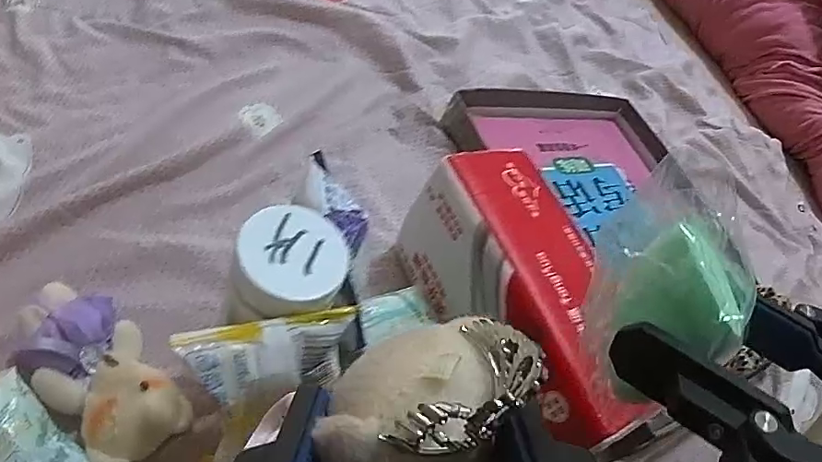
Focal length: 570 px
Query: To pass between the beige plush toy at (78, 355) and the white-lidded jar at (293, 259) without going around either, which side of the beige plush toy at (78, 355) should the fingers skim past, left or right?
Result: Right
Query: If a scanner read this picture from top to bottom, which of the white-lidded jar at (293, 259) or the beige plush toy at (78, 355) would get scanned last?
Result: The beige plush toy
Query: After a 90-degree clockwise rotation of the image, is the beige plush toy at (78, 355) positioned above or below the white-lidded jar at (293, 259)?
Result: Above
